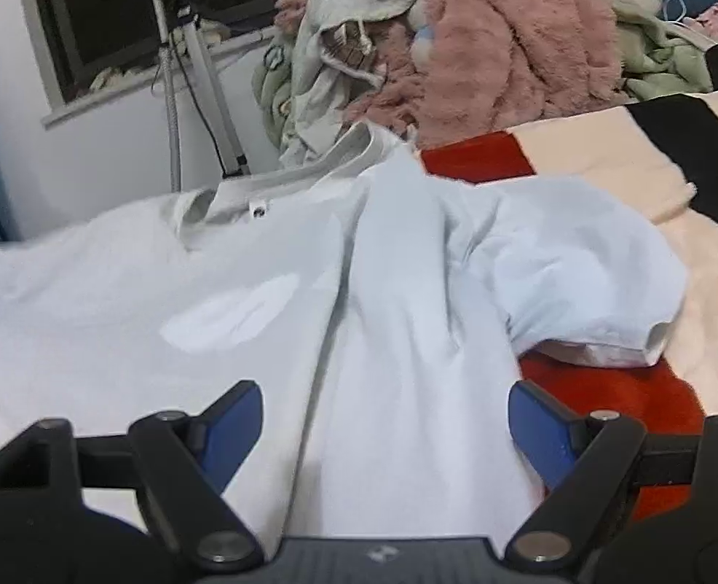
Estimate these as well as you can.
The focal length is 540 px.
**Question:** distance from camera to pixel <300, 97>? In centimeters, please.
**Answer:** 110.9 cm.

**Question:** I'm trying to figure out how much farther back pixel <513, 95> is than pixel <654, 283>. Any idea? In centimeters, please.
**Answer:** 65.9 cm.

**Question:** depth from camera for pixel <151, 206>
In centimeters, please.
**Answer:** 47.8 cm.

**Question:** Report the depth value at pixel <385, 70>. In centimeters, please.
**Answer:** 103.0 cm.

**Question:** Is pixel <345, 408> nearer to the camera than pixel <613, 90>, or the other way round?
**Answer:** Pixel <345, 408>.

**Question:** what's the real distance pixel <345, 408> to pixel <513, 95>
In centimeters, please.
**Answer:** 83.7 cm.

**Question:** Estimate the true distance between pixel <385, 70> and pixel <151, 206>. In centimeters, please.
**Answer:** 70.7 cm.

